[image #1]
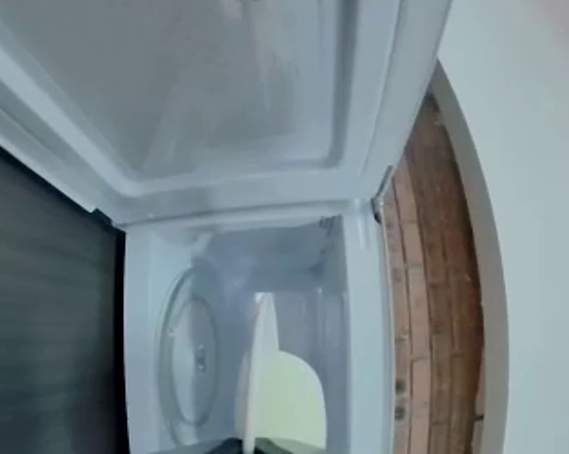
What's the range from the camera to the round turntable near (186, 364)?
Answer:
27.6 cm
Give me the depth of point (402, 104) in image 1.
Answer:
15.0 cm
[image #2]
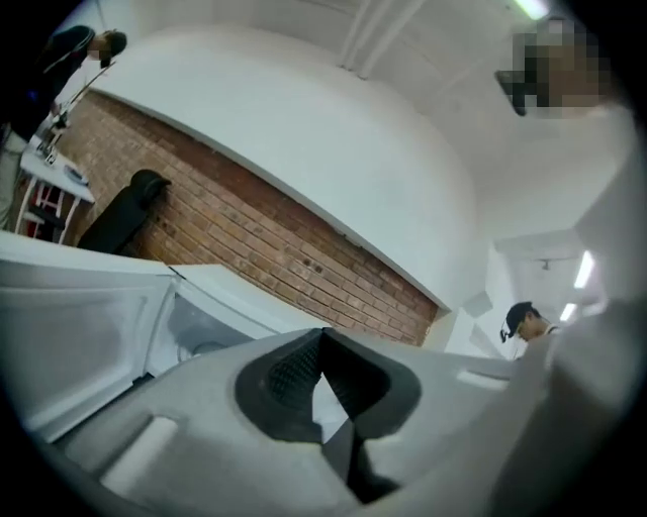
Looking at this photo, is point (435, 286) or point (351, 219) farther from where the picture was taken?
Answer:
point (435, 286)
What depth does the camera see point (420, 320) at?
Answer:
100.0 cm
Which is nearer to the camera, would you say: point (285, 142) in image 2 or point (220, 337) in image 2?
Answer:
point (220, 337) in image 2
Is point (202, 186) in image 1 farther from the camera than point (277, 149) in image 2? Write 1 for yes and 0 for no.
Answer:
0
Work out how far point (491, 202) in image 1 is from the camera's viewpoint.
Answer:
63.5 cm
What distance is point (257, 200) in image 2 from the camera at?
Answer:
70.8 cm
